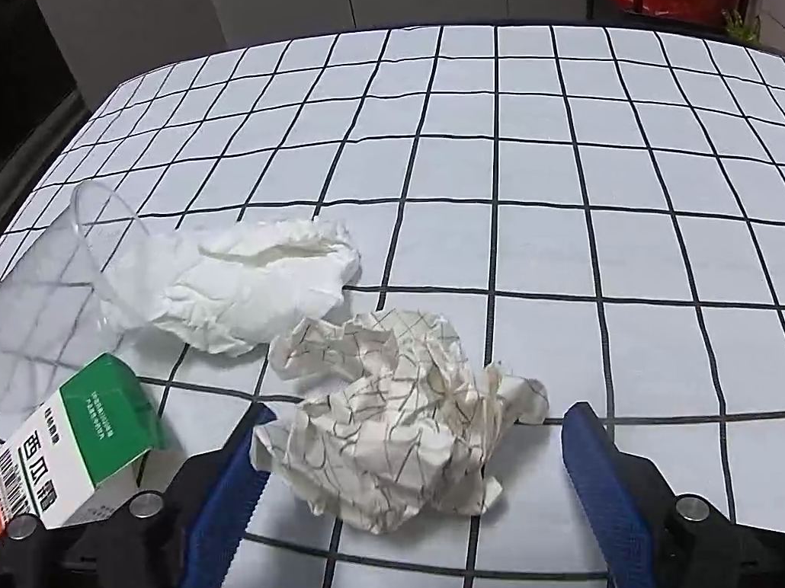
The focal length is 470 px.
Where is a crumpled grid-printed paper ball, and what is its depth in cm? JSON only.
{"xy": [409, 429], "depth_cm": 9.3}
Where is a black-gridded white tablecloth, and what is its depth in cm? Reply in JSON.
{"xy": [684, 254], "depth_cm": 16.6}
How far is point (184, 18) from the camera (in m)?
0.821
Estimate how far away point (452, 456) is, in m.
0.093
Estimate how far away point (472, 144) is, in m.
0.219
